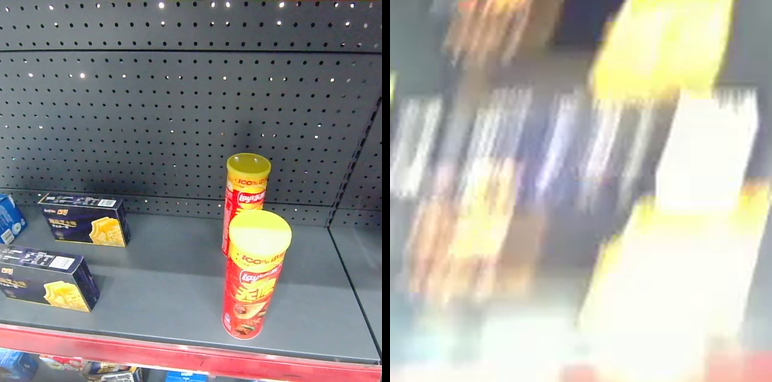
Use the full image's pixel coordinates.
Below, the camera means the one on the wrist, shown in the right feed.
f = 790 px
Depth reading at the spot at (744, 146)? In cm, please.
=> 42.7 cm
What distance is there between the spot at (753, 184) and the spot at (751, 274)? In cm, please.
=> 5.2 cm
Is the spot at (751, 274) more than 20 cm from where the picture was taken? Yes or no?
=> Yes
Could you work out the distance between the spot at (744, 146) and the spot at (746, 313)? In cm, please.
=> 9.7 cm
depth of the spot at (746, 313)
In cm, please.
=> 37.5 cm
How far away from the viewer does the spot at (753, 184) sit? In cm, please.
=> 41.4 cm
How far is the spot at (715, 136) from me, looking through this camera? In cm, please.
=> 42.8 cm
